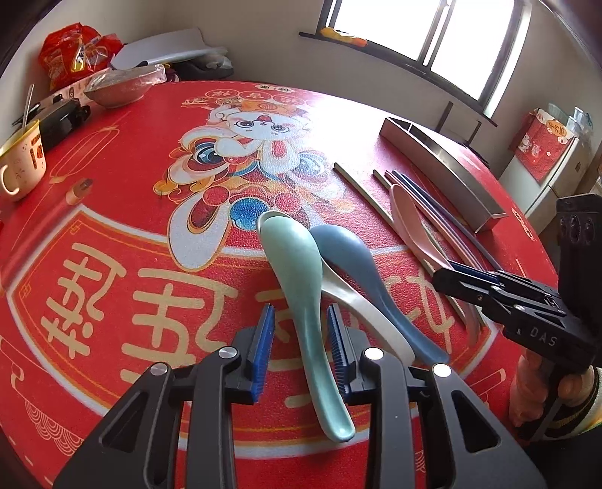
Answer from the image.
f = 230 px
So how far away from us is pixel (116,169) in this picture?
19.1 cm

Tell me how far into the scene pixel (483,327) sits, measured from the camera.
16.5 cm

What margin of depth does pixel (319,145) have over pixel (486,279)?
16.1 cm

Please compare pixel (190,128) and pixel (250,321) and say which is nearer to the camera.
pixel (250,321)

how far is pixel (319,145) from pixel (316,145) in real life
0.5 cm

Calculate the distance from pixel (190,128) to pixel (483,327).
42.9 cm

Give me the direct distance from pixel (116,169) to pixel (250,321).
23.0 cm

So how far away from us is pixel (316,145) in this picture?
29.5 cm

